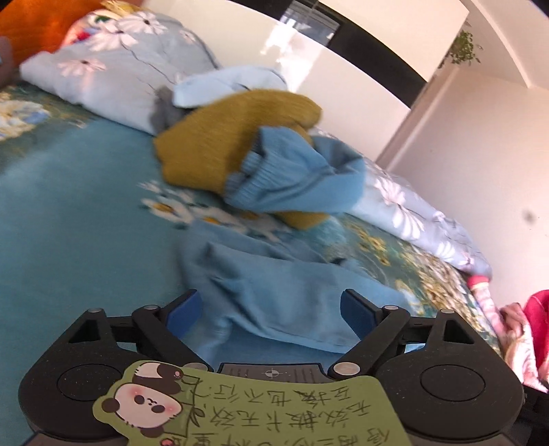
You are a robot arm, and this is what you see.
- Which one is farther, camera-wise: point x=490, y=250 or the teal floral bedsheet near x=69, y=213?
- Point x=490, y=250.
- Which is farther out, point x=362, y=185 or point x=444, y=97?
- Point x=444, y=97.
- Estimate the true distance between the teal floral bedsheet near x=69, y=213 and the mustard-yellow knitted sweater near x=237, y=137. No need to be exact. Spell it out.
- Two hundred fifty-seven millimetres.
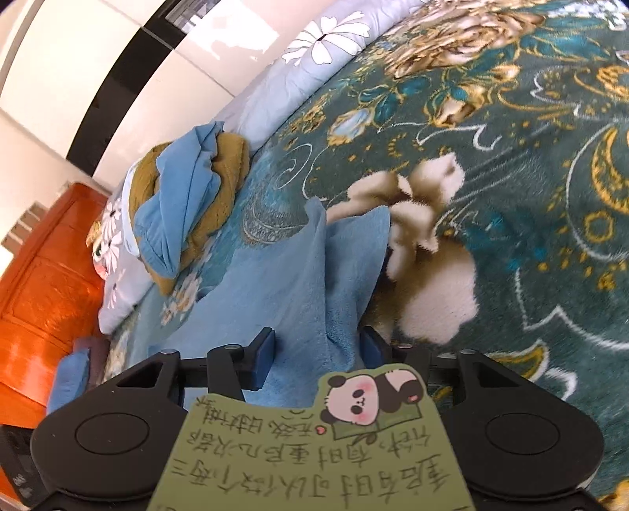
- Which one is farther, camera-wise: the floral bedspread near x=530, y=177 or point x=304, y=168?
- Point x=304, y=168.
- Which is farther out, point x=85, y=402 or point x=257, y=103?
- Point x=257, y=103.
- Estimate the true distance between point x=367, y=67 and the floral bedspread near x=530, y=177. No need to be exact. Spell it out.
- Three hundred seventy-nine millimetres.
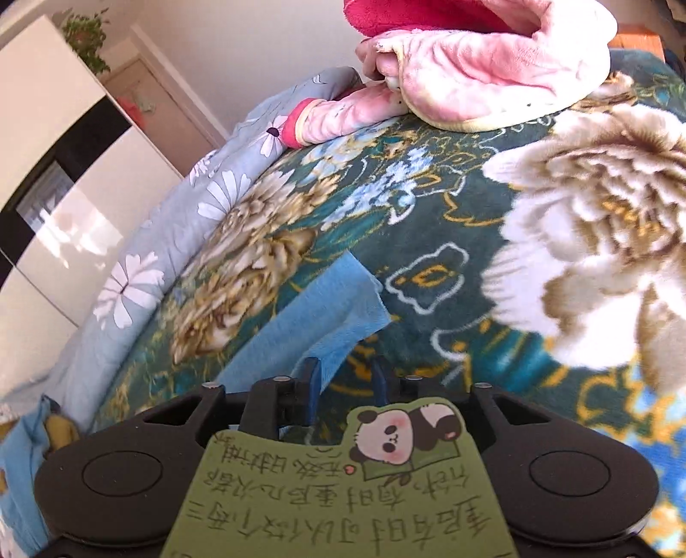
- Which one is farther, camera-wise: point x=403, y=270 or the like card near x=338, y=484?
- Point x=403, y=270.
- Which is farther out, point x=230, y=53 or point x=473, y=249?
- Point x=230, y=53.
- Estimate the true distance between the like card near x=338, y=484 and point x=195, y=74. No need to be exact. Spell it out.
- Three thousand four hundred sixteen millimetres.
